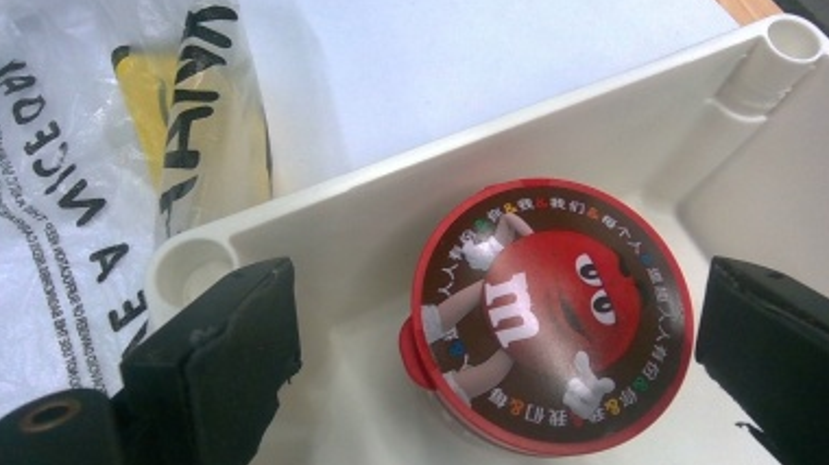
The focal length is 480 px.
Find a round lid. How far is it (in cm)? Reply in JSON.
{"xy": [546, 335], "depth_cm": 10.1}
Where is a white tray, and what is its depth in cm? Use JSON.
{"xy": [769, 175], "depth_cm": 16.3}
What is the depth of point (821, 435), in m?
0.067
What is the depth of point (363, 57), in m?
0.226
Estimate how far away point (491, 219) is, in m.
0.112
